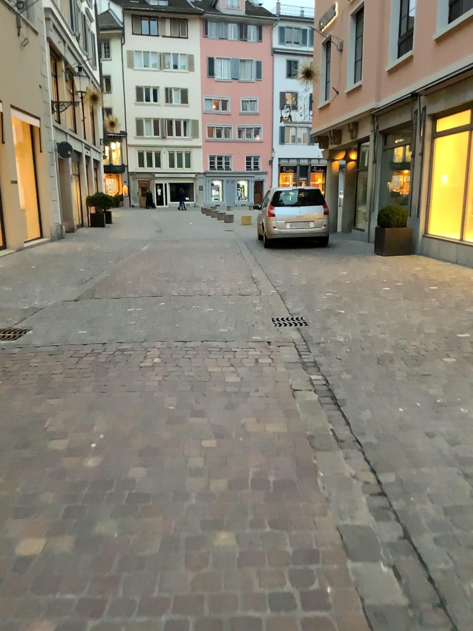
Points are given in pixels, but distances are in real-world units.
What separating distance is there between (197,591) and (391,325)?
11.5ft

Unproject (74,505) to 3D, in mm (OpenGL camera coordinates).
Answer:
(-685, -834, -2234)

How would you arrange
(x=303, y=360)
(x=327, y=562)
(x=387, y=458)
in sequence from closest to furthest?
(x=327, y=562), (x=387, y=458), (x=303, y=360)

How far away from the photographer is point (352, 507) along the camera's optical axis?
2213 millimetres

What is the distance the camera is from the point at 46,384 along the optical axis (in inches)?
144

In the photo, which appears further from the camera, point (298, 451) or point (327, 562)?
point (298, 451)

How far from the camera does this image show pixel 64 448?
8.95 feet

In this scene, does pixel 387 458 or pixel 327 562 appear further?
pixel 387 458

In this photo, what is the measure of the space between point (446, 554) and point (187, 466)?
3.90 feet

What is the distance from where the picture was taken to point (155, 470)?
98.5 inches

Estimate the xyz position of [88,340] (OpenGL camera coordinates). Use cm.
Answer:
(-128, -28, -461)

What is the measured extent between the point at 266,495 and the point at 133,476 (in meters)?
0.63

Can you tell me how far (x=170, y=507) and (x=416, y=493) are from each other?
1074mm

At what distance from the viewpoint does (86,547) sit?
1.97 metres

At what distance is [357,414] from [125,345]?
214cm

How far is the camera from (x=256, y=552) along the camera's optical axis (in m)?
1.93

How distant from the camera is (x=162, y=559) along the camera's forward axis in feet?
6.20

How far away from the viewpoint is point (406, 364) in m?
3.87

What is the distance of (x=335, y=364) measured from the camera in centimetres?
395

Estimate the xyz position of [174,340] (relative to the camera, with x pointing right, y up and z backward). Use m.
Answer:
(-0.52, -0.27, -4.54)

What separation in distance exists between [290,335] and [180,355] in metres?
1.04

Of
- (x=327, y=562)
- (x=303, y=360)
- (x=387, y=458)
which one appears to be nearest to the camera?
(x=327, y=562)
